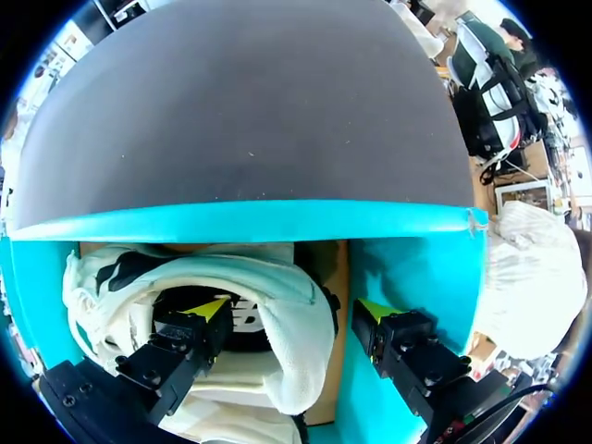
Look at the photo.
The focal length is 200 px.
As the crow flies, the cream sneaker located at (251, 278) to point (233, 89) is 0.205 metres.
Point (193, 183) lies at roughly 0.169 metres from the camera.
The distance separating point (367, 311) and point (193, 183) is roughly 0.179 metres.
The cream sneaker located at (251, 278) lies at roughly 0.084 metres from the camera.
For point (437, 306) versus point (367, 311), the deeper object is point (367, 311).
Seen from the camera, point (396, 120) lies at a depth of 0.191 metres.
